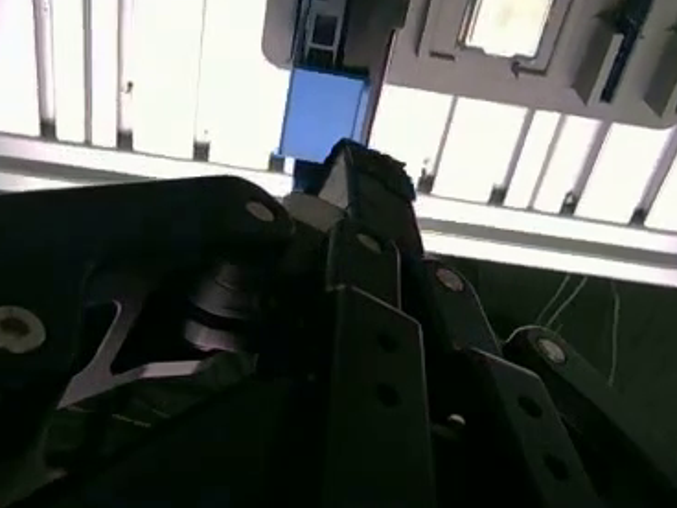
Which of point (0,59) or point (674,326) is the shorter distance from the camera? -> Point (0,59)
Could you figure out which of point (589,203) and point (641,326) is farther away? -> Point (641,326)
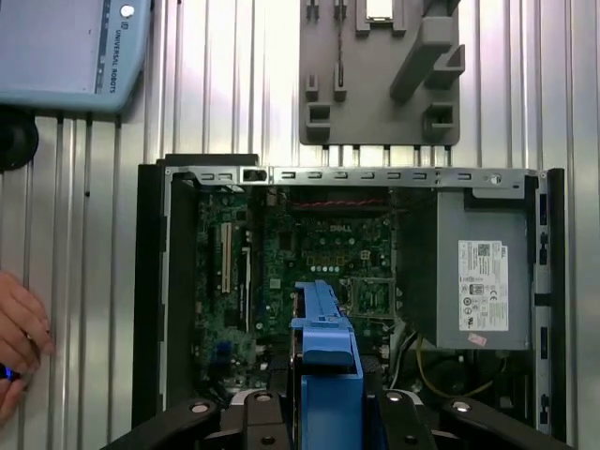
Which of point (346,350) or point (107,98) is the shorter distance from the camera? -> Point (346,350)
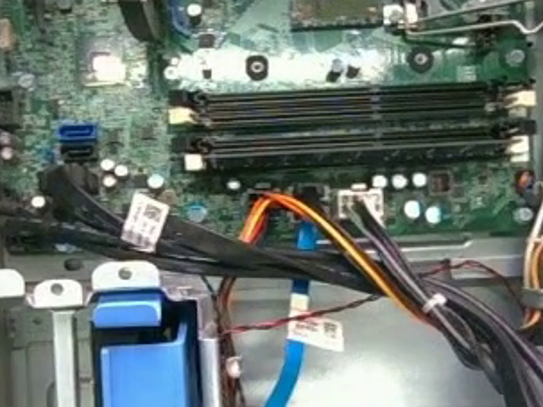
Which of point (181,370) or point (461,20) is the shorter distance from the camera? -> Point (181,370)
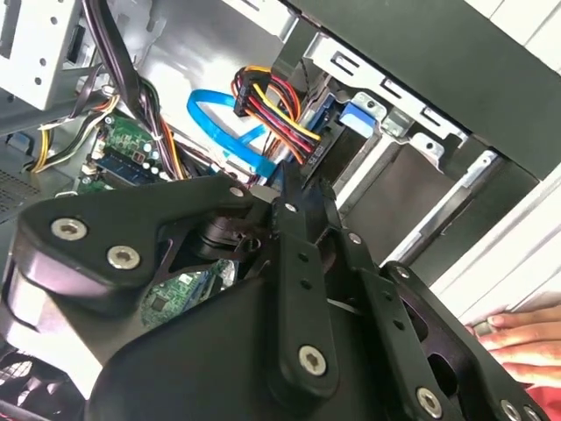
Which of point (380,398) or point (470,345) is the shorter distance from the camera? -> Point (380,398)
